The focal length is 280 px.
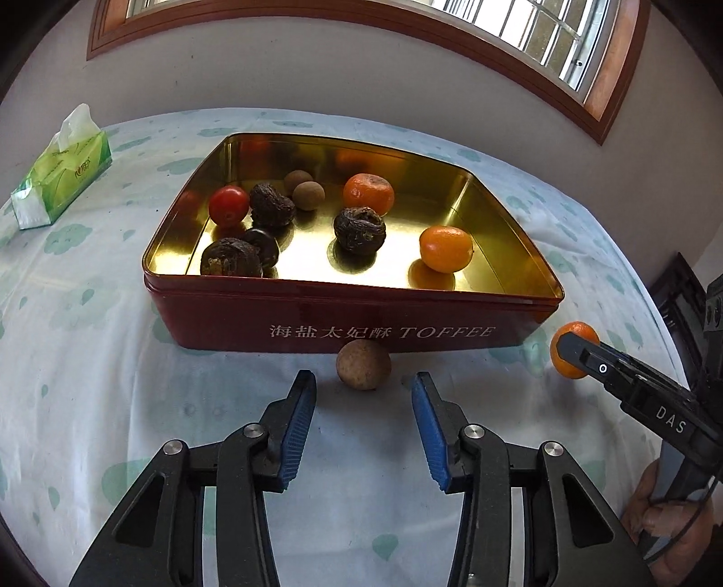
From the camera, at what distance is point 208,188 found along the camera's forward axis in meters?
0.164

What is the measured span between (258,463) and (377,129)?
51.2 centimetres

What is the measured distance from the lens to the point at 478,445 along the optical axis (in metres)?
0.066

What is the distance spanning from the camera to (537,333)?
0.626 feet

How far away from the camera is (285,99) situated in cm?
47.8

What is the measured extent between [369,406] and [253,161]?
0.720ft

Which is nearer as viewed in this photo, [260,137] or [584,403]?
[584,403]

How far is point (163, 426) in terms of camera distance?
9.4cm

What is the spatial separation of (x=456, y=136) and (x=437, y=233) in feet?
1.886

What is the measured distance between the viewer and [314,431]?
0.114 m

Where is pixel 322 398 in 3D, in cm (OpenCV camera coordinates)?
(-1.9, 4.3, 12.5)

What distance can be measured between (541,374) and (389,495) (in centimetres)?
13.7

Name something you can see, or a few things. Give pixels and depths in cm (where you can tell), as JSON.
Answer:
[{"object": "small brown round fruit", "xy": [362, 364], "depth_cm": 11.9}, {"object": "red toffee tin", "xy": [316, 318], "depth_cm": 11.5}, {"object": "tangerine", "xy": [581, 332], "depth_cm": 14.3}, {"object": "green tissue box", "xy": [61, 178]}]

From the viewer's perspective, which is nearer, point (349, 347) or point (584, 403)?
point (349, 347)

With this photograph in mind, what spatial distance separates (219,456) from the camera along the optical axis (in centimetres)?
5.9

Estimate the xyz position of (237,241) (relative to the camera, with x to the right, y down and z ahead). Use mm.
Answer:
(-67, -34, 134)

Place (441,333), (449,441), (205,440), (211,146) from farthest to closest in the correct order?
(211,146), (441,333), (205,440), (449,441)

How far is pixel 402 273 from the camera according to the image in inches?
7.64
